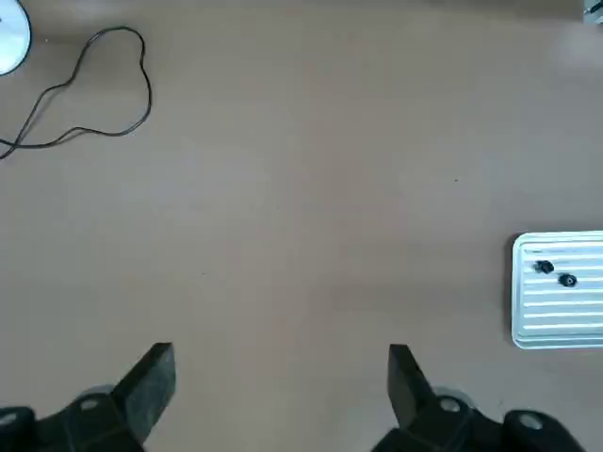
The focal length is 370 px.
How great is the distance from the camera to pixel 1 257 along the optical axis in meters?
0.613

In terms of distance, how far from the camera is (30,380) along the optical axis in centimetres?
62.5

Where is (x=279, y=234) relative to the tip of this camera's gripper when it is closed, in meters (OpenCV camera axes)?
(-0.032, -0.044, 0.459)

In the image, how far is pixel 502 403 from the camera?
63.4 centimetres

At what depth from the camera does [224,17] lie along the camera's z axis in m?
0.597

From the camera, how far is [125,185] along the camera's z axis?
0.609m

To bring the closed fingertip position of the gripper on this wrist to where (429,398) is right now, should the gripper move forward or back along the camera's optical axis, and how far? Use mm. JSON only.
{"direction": "back", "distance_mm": 55}

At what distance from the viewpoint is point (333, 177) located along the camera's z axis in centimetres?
61.1

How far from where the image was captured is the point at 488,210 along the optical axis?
616mm

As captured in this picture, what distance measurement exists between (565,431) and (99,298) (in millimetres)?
674

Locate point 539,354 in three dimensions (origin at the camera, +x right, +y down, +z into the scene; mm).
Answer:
(411, 215, 630)

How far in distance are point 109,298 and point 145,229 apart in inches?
5.32

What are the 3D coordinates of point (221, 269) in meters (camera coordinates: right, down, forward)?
(-0.137, 0.065, 0.617)

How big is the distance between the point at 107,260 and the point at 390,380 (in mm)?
601

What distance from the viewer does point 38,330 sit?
620 millimetres

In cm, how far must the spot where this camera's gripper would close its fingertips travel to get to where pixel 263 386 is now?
52.4

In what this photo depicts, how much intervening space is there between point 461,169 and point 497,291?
22.0 cm

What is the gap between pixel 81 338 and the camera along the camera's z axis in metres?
0.622

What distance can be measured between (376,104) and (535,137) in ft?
0.903

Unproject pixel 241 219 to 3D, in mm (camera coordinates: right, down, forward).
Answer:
(-103, -19, 613)

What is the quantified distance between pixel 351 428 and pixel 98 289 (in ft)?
1.635

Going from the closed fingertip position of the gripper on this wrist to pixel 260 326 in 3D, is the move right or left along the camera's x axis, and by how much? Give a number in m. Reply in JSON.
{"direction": "left", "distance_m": 0.064}
